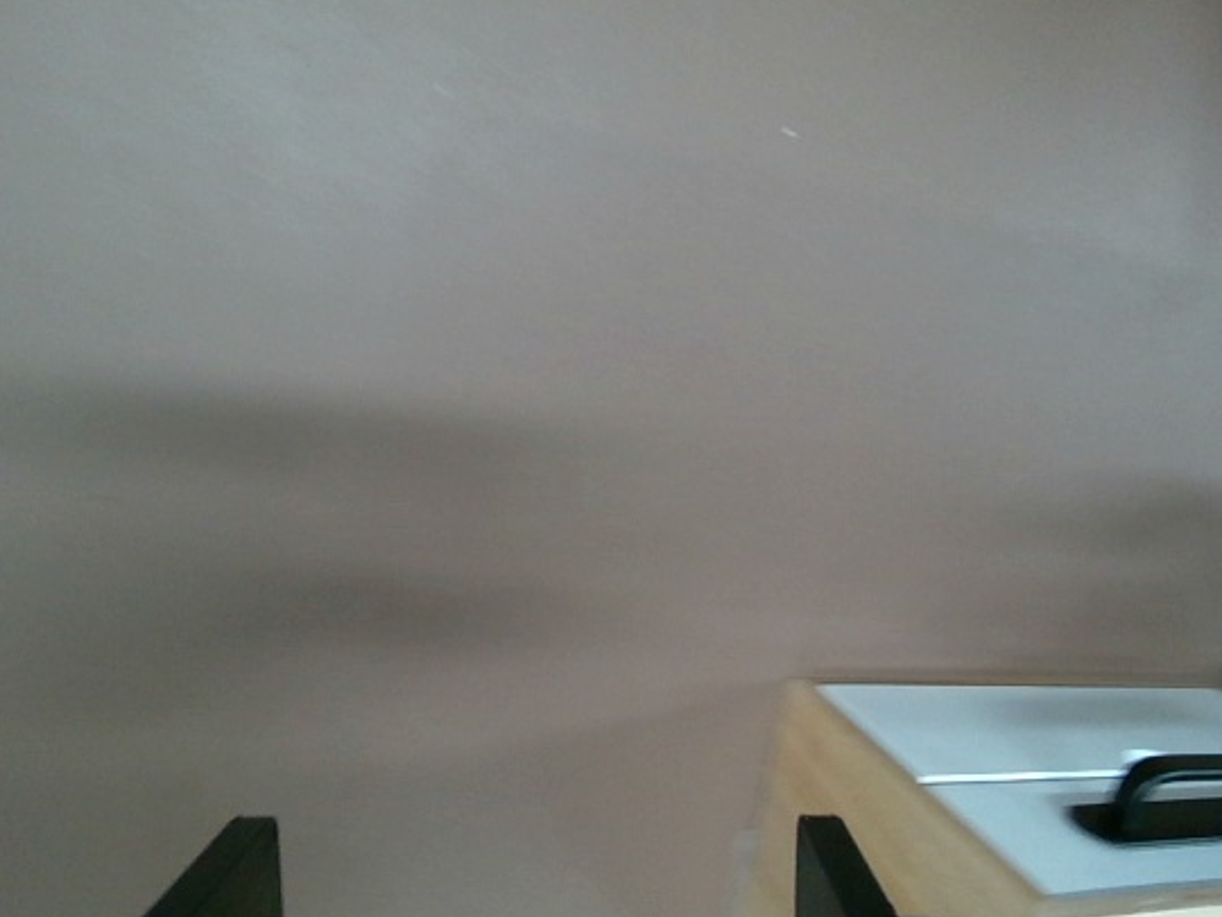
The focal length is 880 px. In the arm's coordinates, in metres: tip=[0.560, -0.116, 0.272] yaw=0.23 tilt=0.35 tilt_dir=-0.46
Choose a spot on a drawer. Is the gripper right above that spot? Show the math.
Drawer: pixel (1042, 732)
Going straight down, the gripper lands at: (414, 469)
Gap right in the picture ≈ 0.330 m
Gap up in the picture ≈ -0.167 m
Picture right, in the arm's axes = (cos(yaw), sin(yaw)) = (cos(0.23), sin(0.23)) = (0.974, 0.228)
Picture up, in the arm's axes = (-sin(yaw), cos(yaw)) = (-0.228, 0.974)
Move = gap right · picture right + gap up · picture up = 0.330 · (0.974, 0.228) + (-0.167) · (-0.228, 0.974) = (0.359, -0.087) m
New position = tip + move = (0.560, -0.116) + (0.359, -0.087) = (0.919, -0.203) m
Length of the move = √(0.359² + (-0.087)²) = 0.369 m
Lined up (within 0.02 m)? 0.369 ≥ 0.02, so no
